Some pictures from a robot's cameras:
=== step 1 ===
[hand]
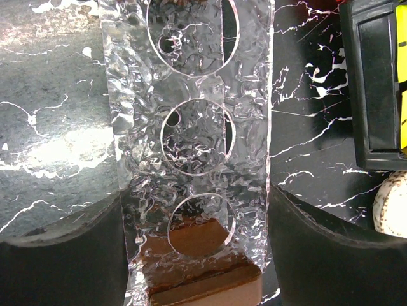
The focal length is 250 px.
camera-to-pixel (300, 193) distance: 222 millimeters.
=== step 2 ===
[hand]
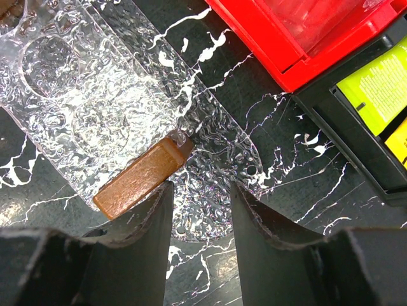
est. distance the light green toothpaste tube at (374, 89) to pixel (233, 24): 106 millimeters.
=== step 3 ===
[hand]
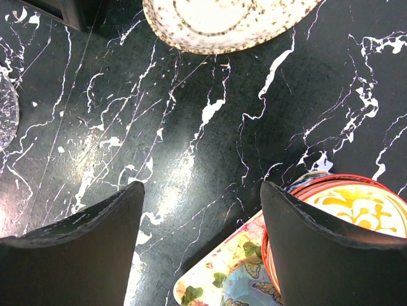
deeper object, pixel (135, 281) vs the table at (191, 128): Pixel (135, 281).
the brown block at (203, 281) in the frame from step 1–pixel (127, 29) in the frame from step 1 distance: 126 millimeters.
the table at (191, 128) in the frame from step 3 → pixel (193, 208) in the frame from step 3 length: 85 millimeters.
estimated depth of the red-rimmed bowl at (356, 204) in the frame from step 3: 214 millimeters.
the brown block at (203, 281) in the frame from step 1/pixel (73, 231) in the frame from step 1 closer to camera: Pixel (73, 231) in the frame from step 1.
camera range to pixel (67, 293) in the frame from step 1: 69 millimeters.
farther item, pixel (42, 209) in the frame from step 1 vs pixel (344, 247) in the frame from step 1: Pixel (42, 209) in the frame from step 1.
